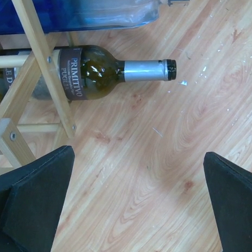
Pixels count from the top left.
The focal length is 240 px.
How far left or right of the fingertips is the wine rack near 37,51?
About 10.3 cm to the left.
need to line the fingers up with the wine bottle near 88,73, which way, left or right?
Easy: left.
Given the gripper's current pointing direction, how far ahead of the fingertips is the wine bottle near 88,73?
15.6 cm.
